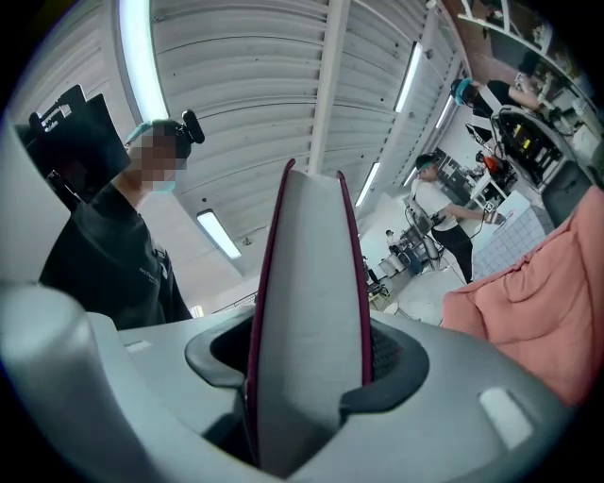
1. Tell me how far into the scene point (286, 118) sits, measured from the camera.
139.0 cm or so.
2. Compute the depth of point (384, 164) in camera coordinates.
Its depth is about 310.0 cm.
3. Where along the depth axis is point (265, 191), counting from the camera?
212.6 cm.
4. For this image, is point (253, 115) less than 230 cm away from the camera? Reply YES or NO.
YES
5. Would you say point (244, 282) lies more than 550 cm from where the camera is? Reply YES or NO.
NO
